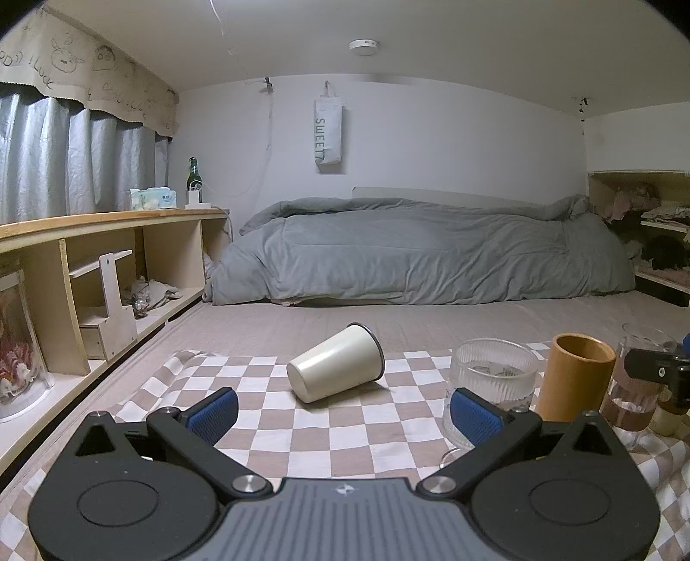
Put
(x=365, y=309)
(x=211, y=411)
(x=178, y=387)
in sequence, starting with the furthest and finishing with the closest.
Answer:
(x=365, y=309) → (x=178, y=387) → (x=211, y=411)

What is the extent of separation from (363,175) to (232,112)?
0.684 metres

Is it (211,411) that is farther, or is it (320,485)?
(211,411)

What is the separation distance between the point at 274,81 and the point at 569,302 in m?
1.567

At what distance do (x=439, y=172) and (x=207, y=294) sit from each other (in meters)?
1.120

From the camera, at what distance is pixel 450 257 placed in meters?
1.089

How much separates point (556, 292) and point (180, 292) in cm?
141.3

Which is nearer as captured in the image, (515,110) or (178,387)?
(178,387)

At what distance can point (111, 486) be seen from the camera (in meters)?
0.048

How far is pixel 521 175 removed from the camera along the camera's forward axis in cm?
133.8

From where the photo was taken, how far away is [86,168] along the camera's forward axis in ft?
2.235

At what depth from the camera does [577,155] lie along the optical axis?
1.288 metres

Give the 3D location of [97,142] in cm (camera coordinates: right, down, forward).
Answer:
(-81.8, -57.4, 71.3)

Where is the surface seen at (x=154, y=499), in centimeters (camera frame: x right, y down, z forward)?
(-3.8, 3.7, 4.8)

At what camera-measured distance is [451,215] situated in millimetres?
1275

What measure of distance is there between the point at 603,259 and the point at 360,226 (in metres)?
1.123

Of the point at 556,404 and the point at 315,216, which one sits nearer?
the point at 556,404

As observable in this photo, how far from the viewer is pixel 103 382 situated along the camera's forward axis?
1.526 feet

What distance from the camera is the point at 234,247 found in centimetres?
103.6

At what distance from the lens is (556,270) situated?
1.085m

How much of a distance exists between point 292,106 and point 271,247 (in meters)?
0.726

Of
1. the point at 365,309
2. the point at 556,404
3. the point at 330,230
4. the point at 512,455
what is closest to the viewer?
the point at 512,455

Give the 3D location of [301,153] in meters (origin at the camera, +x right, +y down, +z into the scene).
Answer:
(-0.186, -0.707, 1.281)
